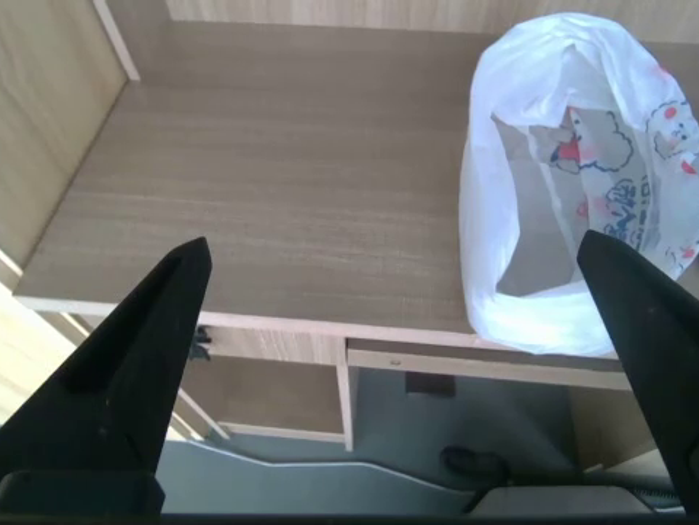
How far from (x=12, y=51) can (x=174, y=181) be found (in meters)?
0.181

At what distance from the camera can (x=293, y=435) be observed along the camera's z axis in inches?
40.21

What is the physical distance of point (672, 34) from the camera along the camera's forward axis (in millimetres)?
665

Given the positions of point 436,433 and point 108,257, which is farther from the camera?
point 436,433

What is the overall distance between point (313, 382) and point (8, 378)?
1.749 feet

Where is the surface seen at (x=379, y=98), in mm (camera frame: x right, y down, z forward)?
(37, -206, 611)

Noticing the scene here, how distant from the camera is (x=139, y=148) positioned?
1.834 ft

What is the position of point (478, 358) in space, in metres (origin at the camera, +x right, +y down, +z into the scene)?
(0.141, 0.105, 0.530)

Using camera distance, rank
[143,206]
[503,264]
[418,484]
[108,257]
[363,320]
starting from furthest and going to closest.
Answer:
[418,484]
[143,206]
[108,257]
[363,320]
[503,264]

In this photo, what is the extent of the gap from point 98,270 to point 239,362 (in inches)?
23.45

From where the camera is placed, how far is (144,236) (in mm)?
488

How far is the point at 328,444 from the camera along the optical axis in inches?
41.79

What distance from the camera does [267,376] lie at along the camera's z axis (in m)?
1.011

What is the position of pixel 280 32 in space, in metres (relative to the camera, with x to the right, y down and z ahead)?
(-0.099, -0.327, 0.689)

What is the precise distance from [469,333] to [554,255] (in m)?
0.125

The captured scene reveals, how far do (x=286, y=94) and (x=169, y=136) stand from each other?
0.505 feet

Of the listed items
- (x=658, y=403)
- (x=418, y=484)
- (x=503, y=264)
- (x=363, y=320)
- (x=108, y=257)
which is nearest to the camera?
(x=658, y=403)

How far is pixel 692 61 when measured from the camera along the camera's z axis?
0.653 metres

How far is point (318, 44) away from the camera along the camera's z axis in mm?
674

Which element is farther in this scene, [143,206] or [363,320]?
[143,206]

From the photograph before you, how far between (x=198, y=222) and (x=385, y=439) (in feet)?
2.472

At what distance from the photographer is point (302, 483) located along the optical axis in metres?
1.017

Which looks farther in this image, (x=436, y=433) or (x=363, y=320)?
(x=436, y=433)
